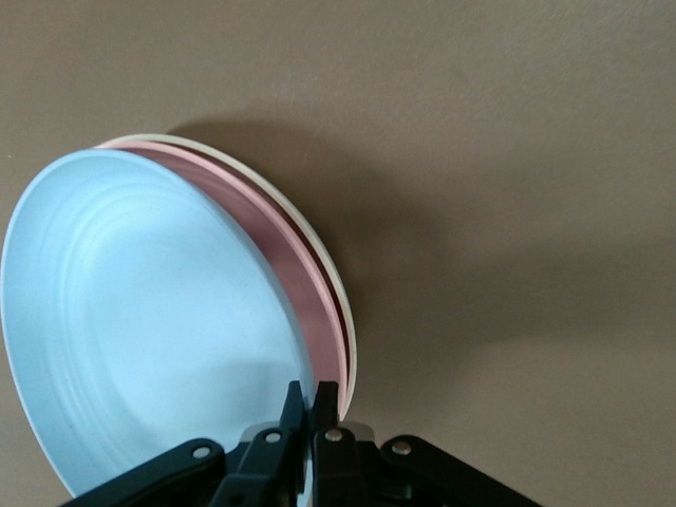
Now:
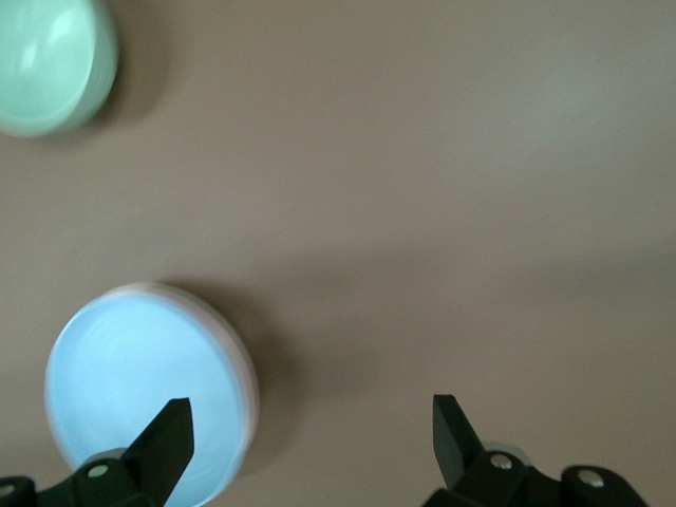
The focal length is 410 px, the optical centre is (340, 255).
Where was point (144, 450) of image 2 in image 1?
on the gripper
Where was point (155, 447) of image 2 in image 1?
on the gripper
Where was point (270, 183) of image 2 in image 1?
out of view
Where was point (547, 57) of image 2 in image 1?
out of view
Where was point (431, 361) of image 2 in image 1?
out of view
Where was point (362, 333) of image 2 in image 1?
[618, 142]
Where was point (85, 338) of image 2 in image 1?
[60, 234]
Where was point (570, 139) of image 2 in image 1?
out of view
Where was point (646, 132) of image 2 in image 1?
out of view
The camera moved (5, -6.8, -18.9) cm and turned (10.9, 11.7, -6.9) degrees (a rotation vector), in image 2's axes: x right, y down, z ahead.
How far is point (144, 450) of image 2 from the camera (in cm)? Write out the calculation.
In image 1: it moves with the camera, so can't triangulate
Depth ≈ 11.5 cm
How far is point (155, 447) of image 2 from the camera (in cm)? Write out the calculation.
In image 1: it moves with the camera, so can't triangulate
Depth ≈ 11.9 cm
